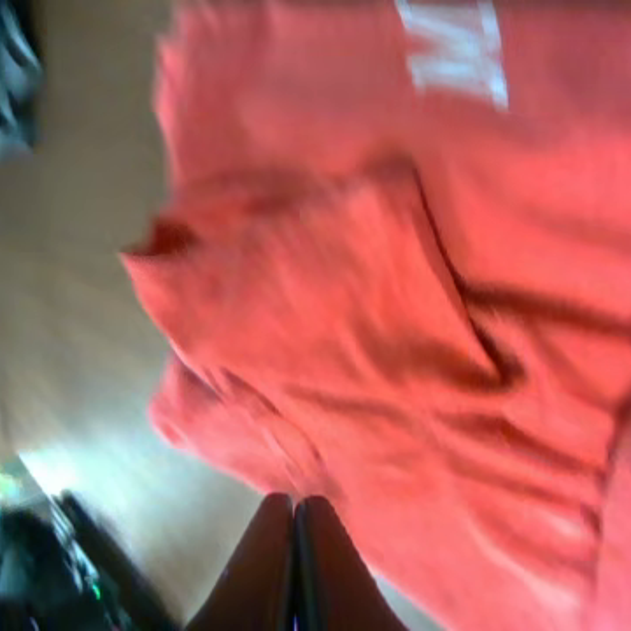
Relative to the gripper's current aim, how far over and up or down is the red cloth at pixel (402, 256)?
39 mm right; 2 mm up
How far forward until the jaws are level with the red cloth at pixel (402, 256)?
131 mm
